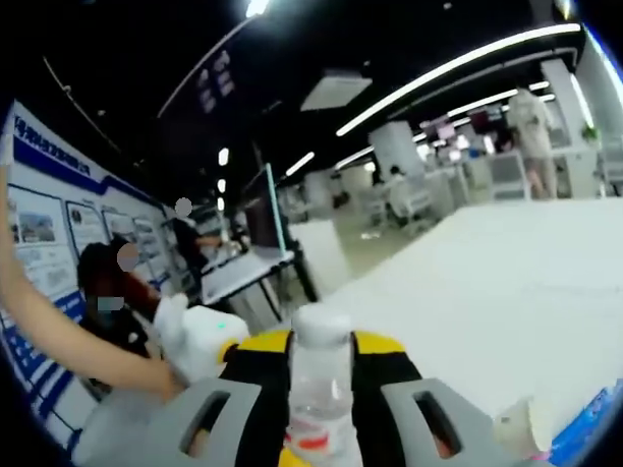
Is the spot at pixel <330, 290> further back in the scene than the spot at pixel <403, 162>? No
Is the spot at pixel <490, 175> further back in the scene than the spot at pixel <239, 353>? Yes
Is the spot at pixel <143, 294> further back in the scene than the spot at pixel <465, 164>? No
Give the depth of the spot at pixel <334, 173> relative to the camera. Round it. 5.0 m
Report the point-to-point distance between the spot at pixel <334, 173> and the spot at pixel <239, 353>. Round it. 5.1 m
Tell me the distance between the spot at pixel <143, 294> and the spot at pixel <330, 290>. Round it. 1.7 m
